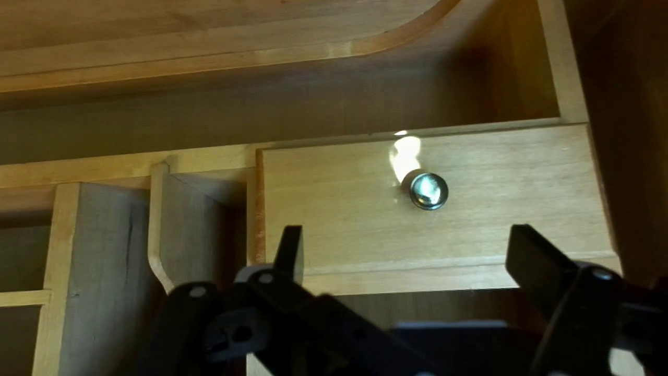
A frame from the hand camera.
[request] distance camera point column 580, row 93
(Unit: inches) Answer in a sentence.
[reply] Along the camera's viewing axis, point column 580, row 93 is 9.9in out.
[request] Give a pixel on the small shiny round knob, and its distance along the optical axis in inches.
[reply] column 428, row 191, 8.6in
